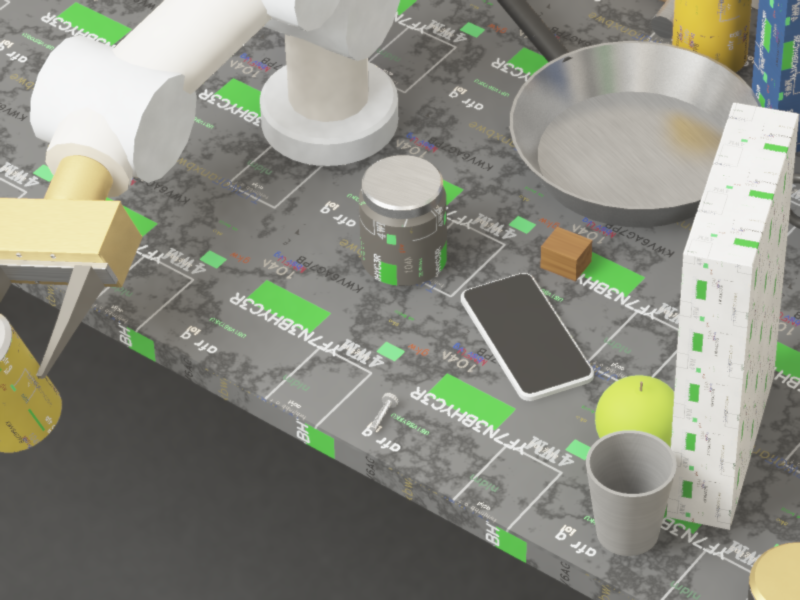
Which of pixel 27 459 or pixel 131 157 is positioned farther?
pixel 27 459

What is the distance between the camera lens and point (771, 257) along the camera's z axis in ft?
8.25

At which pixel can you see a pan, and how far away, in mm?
(622, 124), 2966 mm

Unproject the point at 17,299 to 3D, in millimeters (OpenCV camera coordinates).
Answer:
(-468, -1, 3789)

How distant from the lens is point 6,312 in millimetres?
3773

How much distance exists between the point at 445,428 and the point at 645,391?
0.606 feet

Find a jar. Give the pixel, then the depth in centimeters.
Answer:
(403,220), 275.8 centimeters

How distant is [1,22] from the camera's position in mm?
3099

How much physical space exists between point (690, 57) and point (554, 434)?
481 mm

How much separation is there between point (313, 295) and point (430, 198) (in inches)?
5.79

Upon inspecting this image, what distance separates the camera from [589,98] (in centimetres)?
299.4

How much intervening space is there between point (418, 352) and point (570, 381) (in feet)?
0.46

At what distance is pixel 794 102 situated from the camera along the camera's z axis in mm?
2891

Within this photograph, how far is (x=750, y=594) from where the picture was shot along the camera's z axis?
2.52 m

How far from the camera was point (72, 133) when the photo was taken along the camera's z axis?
2.67 m

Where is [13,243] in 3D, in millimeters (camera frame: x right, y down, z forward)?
(-329, -48, 2636)

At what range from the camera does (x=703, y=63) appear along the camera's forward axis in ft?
9.75

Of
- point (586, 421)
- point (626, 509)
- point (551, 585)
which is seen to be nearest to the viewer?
point (626, 509)
